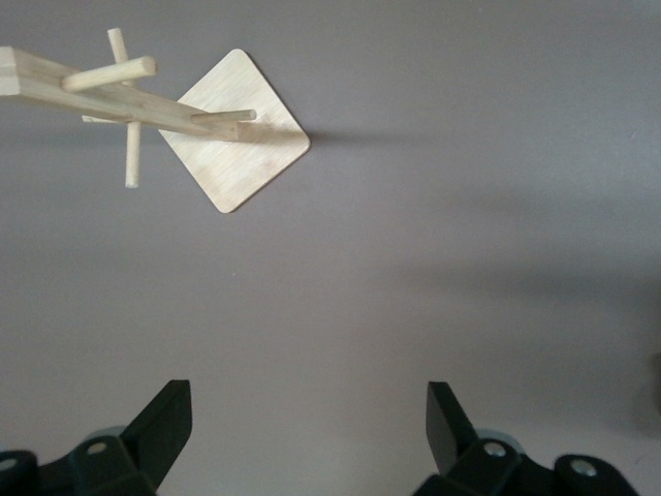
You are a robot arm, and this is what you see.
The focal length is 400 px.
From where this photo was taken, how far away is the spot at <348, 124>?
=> 0.523 m
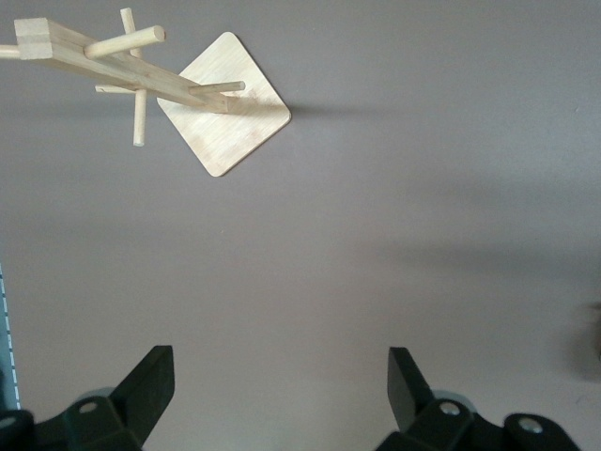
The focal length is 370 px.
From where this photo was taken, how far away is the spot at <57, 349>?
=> 0.708 m
